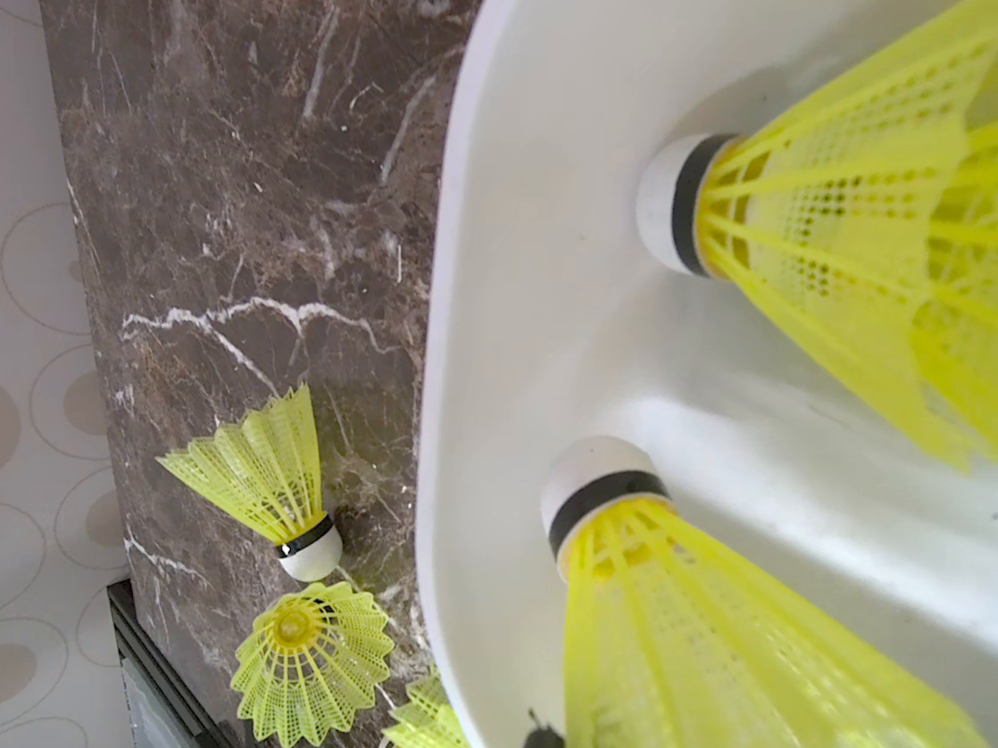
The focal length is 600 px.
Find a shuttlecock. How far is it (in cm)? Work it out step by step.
Position in the image: (252, 469)
Edges: (233, 424), (311, 581)
Size in pixels = √((311 - 233)² + (581 - 424)²) = 175 px
Actual size ≈ 7.6 cm
Distance from the camera = focal length × actual size / size in pixels = 600 × 7.6 / 175 = 26.1 cm
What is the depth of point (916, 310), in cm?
7.5
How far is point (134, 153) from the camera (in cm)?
35.0
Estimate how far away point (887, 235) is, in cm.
7.6
